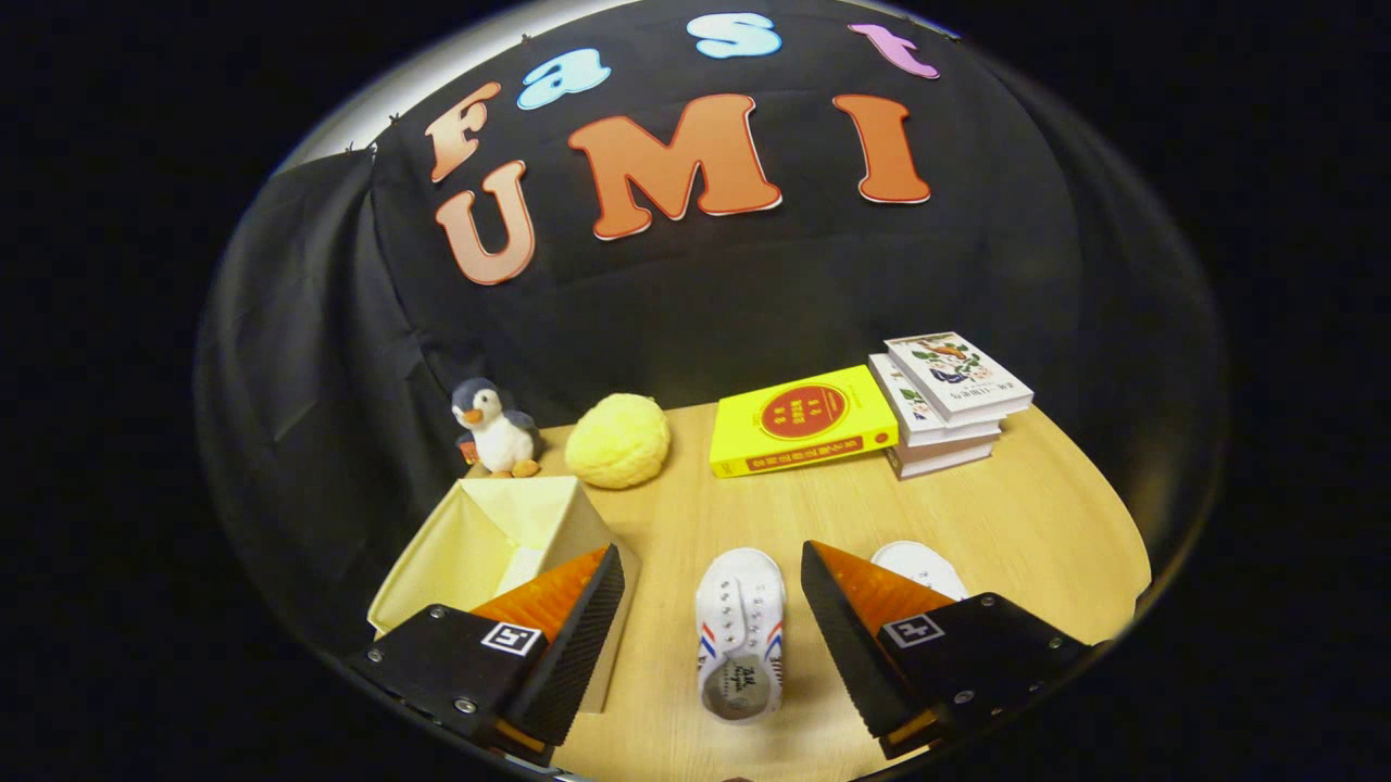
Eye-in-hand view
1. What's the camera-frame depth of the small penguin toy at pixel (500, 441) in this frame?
508 mm
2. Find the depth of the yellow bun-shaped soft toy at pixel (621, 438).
465 mm
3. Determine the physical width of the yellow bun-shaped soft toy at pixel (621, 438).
135 mm
